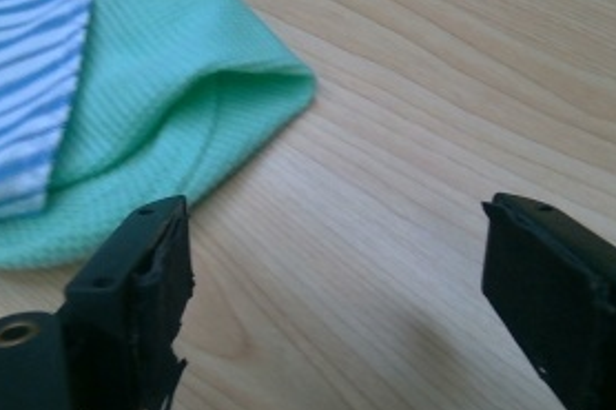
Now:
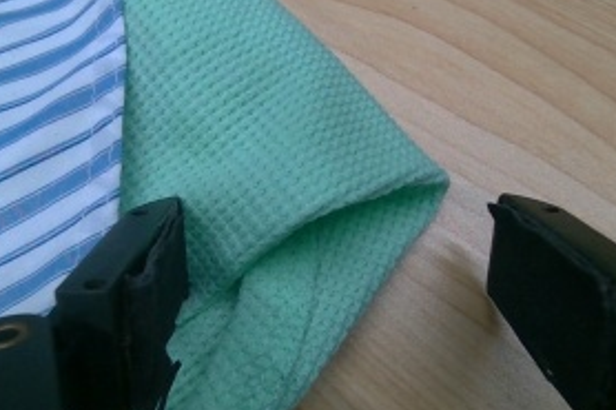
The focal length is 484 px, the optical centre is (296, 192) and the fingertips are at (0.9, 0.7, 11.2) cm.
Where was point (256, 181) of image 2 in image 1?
[172, 62]
